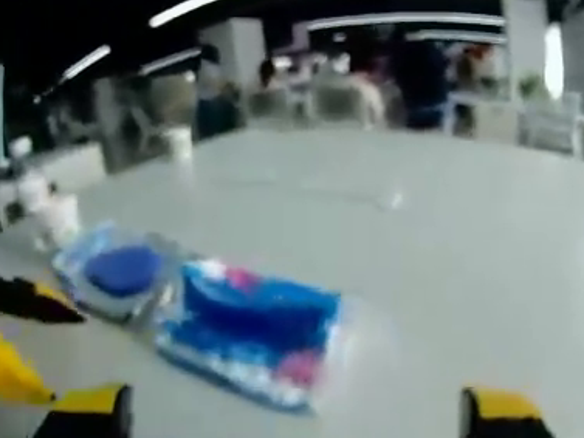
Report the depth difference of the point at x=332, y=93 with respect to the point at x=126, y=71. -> -167.2 cm
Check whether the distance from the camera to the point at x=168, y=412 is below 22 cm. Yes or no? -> yes
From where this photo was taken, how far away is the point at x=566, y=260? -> 26.0 cm
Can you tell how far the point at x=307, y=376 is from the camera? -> 17.9 cm
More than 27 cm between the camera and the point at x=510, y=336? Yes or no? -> no
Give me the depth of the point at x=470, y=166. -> 57.6 cm
